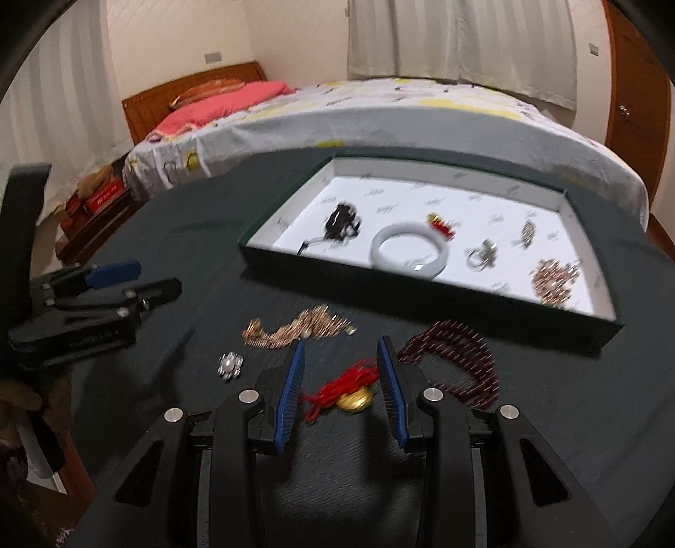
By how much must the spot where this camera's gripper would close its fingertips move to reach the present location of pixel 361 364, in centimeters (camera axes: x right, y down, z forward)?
(1.1, 1.5, 2.7)

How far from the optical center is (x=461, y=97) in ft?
2.06

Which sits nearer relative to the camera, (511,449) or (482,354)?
(511,449)

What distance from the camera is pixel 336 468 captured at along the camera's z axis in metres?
0.12

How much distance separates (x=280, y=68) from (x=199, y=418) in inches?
96.21

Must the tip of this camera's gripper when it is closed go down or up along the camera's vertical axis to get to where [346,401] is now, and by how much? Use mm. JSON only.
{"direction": "down", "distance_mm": 32}

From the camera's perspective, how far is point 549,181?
0.34 m

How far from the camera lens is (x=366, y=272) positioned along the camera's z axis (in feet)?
0.56

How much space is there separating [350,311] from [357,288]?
0.058 feet

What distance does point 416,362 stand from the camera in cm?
15.3

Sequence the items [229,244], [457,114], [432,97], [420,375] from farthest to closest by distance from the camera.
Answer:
[432,97] → [457,114] → [229,244] → [420,375]

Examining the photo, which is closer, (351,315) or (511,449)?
(511,449)

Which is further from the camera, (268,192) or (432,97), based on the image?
(432,97)

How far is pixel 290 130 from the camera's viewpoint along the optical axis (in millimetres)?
573

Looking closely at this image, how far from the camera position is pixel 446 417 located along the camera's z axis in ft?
0.21

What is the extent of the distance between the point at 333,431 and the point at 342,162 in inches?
12.87

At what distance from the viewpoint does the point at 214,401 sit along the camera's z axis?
15.0 centimetres

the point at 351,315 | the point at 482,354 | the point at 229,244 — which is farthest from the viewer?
the point at 229,244

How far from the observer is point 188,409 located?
0.14m

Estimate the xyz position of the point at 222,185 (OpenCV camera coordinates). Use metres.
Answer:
(-0.218, -0.179, 0.414)

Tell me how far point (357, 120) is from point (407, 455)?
1.980ft

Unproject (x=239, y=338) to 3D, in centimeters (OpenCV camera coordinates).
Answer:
(-7.8, 4.3, 18.5)

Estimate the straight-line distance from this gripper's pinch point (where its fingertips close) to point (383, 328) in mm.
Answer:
55

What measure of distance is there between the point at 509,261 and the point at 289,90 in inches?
68.73

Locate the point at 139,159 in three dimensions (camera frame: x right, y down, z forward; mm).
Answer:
(-963, -593, 848)

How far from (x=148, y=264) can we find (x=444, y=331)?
35.7cm

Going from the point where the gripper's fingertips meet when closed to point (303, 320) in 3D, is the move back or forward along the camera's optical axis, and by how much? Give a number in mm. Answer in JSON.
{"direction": "forward", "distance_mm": 57}
